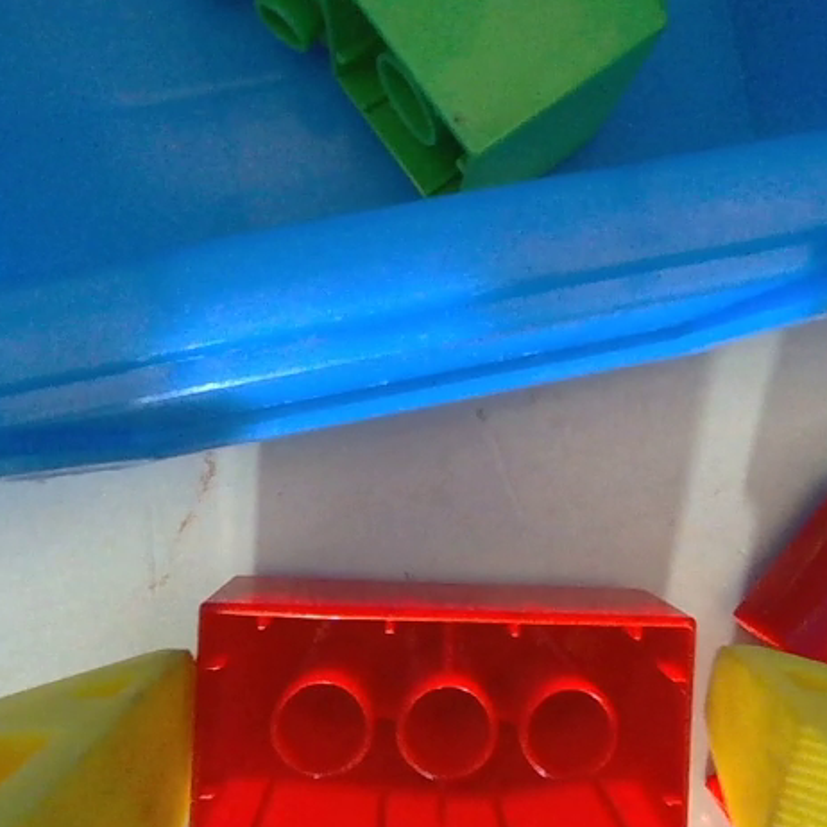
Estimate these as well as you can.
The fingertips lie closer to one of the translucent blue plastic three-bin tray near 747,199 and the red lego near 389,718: the red lego.
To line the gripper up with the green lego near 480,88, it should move 0.00m to the right and 0.07m up.
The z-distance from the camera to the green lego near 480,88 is 0.08m.
